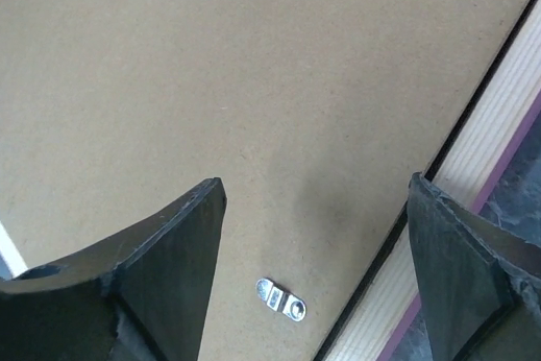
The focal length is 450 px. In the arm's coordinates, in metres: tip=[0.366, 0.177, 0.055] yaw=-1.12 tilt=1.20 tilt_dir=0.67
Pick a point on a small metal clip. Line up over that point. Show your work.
Small metal clip: pixel (278, 298)
Where the gripper would land: (354, 197)
Gap right in the picture ≈ -0.036 m
Gap up in the picture ≈ -0.040 m
Picture right, in the arm's axes = (cos(yaw), sin(yaw)) = (cos(-1.12), sin(-1.12)) = (0.436, -0.900)
Picture up, in the arm's axes = (-sin(yaw), cos(yaw)) = (0.900, 0.436)
Move = gap right × picture right + gap up × picture up = -0.036 × (0.436, -0.900) + (-0.040) × (0.900, 0.436) = (-0.052, 0.015) m
Goal = tip + move = (0.366, 0.177) + (-0.052, 0.015) = (0.314, 0.192) m
Length of the move = √((-0.052)² + 0.015²) = 0.054 m
Lined up before the move (within 0.02 m)? 0.054 ≥ 0.02, so no
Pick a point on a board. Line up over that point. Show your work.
Board: pixel (241, 34)
Where the gripper would land: (354, 197)
Gap right in the picture ≈ -0.058 m
Gap up in the picture ≈ 0.082 m
Picture right, in the arm's axes = (cos(yaw), sin(yaw)) = (cos(-1.12), sin(-1.12)) = (0.436, -0.900)
Picture up, in the arm's axes = (-sin(yaw), cos(yaw)) = (0.900, 0.436)
Move = gap right × picture right + gap up × picture up = -0.058 × (0.436, -0.900) + 0.082 × (0.900, 0.436) = (0.049, 0.088) m
Goal = tip + move = (0.366, 0.177) + (0.049, 0.088) = (0.415, 0.265) m
Length of the move = √(0.049² + 0.088²) = 0.101 m
Lined up before the move (within 0.02 m)? 0.101 ≥ 0.02, so no
